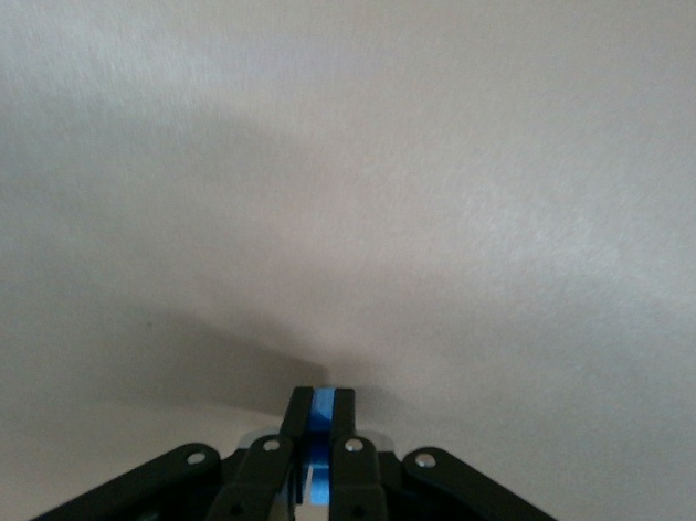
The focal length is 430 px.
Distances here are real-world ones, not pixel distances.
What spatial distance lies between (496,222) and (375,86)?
67 mm

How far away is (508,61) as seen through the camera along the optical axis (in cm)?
15.3

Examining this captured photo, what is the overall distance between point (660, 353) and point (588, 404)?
3.5 centimetres

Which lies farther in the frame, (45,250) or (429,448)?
(45,250)

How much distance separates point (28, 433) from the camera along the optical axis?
17.0 centimetres

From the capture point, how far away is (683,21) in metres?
0.152

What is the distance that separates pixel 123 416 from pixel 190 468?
0.274 ft

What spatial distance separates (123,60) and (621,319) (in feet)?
0.693

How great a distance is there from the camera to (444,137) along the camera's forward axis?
0.515ft

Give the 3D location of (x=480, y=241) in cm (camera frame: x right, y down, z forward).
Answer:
(5.0, -0.7, 16.3)

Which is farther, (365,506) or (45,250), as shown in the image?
(45,250)

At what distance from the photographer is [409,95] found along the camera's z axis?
15.4cm

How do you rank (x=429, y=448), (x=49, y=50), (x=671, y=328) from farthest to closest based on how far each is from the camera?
(x=671, y=328)
(x=49, y=50)
(x=429, y=448)

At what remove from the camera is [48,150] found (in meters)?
0.153

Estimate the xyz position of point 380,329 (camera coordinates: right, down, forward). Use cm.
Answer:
(1.3, 2.7, 16.7)

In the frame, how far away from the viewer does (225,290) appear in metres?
0.163

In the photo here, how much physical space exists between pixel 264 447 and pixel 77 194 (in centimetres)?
11.4

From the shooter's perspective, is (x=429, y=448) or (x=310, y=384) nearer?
(x=429, y=448)

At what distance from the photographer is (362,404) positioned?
0.172 m

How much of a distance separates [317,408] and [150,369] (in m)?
0.071

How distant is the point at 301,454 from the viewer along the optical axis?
0.127 m

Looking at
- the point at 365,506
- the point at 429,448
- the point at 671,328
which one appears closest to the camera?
the point at 365,506

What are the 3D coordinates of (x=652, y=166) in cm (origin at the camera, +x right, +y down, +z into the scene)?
(11.5, -3.6, 16.0)
